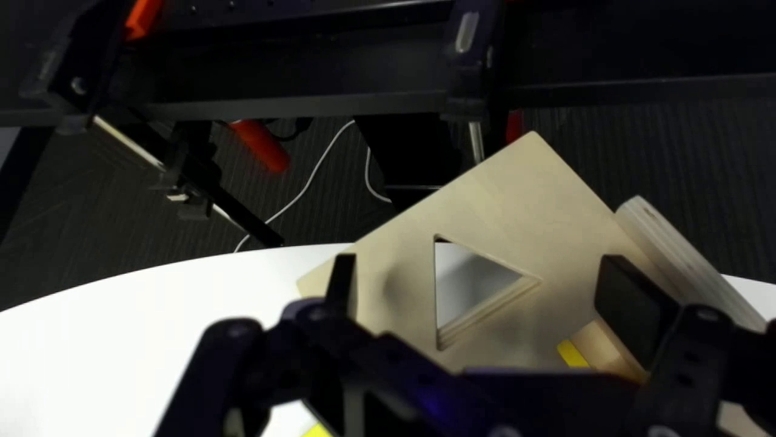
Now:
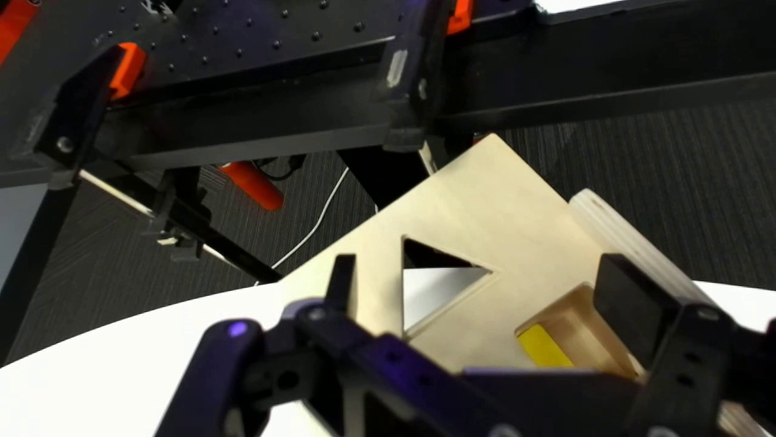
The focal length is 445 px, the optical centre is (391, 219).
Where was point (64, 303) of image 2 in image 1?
[36, 251]
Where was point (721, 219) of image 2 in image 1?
[704, 211]
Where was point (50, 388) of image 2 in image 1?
[40, 340]
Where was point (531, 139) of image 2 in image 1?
[527, 118]
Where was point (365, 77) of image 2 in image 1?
[410, 39]
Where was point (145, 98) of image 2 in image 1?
[163, 42]
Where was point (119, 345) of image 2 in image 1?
[115, 300]
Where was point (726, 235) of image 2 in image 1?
[707, 226]
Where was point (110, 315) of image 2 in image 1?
[85, 267]
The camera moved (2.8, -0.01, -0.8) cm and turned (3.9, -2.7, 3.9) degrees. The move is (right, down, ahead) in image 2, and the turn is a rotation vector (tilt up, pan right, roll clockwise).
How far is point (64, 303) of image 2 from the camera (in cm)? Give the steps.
Match in image 1: (36, 251)
Lens distortion: small
Corrected for the turn = (36, 251) rotated by (-3.9, 2.7, -3.9) degrees = (70, 303)
Disparity in x = 70 - 64 = 6 px, too small to triangulate
Depth ~ 154.9 cm
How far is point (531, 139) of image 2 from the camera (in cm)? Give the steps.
Match in image 1: (527, 118)
Lens distortion: small
Corrected for the turn = (527, 118) rotated by (-3.9, 2.7, -3.9) degrees = (542, 138)
Disparity in x = 542 - 531 = 11 px
Pixels from centre = 542 - 391 = 151 px
Depth = (focal length * move right - pixels from centre * move ahead) / disparity = (445 * 2.8 - 151 * (-0.8)) / 11 = (1246 - (-120.8)) / 11 = 1366.8 / 11 = 124.3 cm
